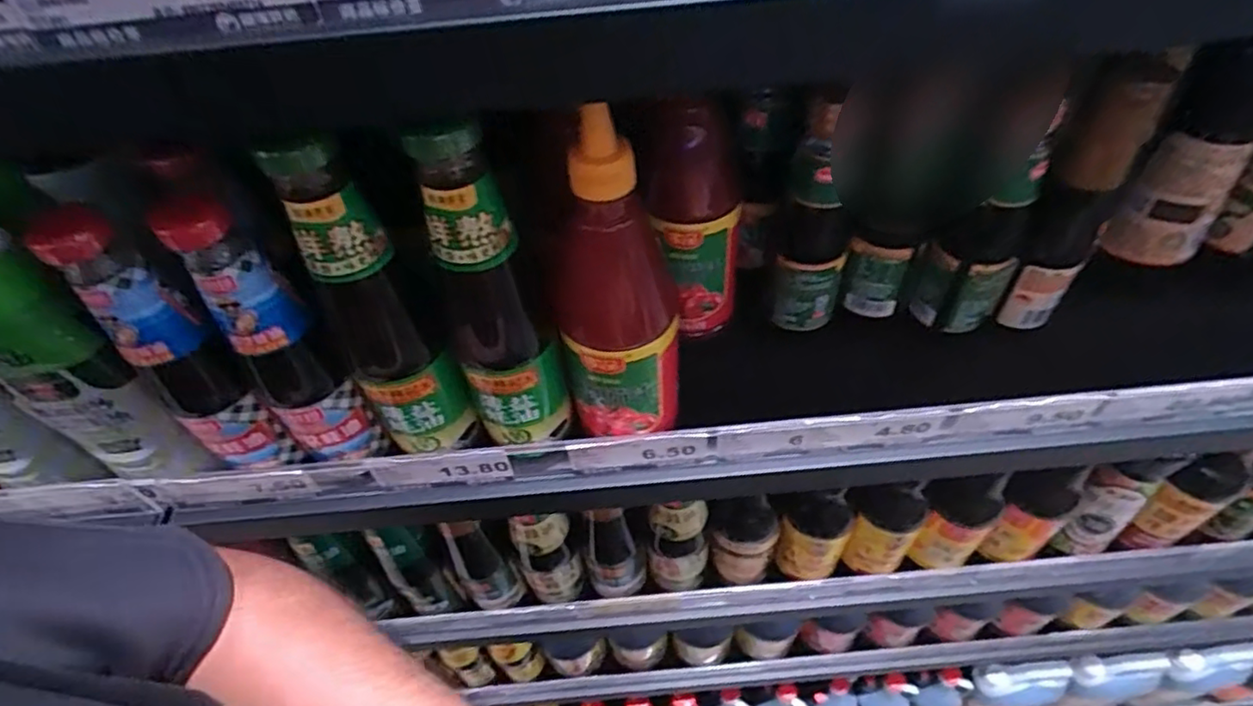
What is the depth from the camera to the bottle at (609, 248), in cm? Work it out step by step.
Opposite edges: (594, 102), (626, 436)
True size parallel to the image plane ≈ 18.6 cm
Size in the image = √((626 − 594)² + (436 − 102)²) = 336 px
Focal length ≈ 630 px
Distance from the camera = focal length × true size ÷ size in the image = 630 × 18.6 ÷ 336 = 34.9 cm
